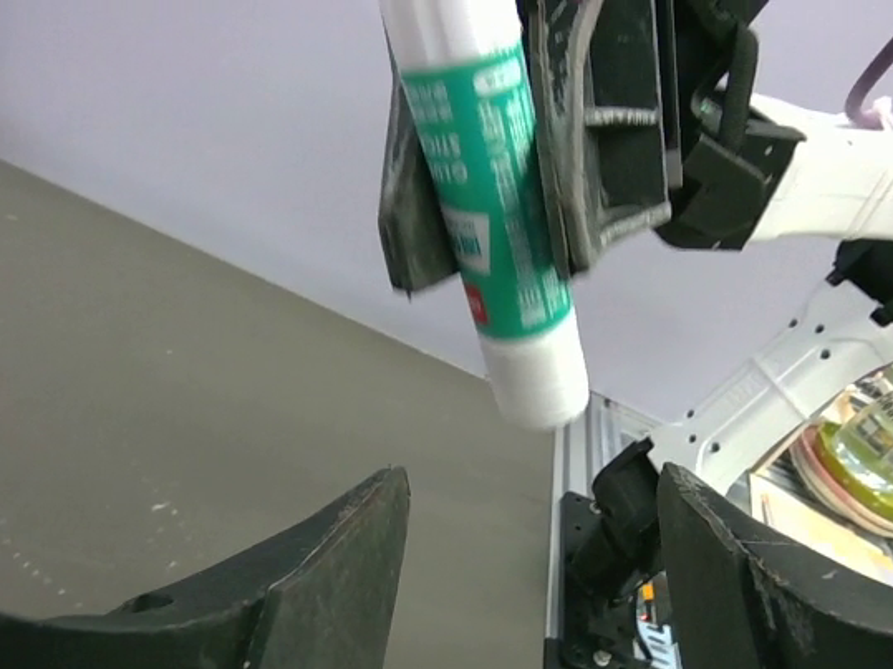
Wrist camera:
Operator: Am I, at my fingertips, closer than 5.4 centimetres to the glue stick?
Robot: no
